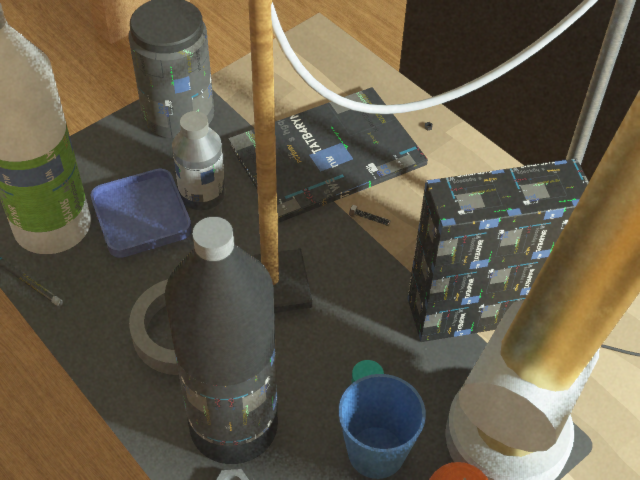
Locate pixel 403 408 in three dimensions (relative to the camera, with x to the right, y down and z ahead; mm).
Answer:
(79, 160, 962)

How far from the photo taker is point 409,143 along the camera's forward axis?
4.014 feet

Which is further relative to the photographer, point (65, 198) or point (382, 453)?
point (65, 198)

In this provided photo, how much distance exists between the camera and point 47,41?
241.6 centimetres

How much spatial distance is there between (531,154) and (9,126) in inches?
32.25

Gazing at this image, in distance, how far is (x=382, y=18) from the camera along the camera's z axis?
248.7 cm

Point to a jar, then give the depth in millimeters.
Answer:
(170, 63), 1131 millimeters

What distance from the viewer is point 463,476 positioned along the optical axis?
3.002 feet

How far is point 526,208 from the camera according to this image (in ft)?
3.026

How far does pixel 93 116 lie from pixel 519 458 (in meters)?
1.568

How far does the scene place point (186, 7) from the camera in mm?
1151

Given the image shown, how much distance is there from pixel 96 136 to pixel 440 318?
0.490 meters

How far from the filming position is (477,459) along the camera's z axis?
0.949 metres

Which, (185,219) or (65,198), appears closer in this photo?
(65,198)

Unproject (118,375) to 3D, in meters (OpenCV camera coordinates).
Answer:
(-0.206, 0.139, 1.036)

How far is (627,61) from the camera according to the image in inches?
49.76

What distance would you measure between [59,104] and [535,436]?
55.4cm

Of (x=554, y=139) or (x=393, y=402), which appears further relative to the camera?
(x=554, y=139)

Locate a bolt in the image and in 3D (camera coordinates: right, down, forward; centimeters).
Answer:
(368, 216), at (5.5, -2.7, 115.7)
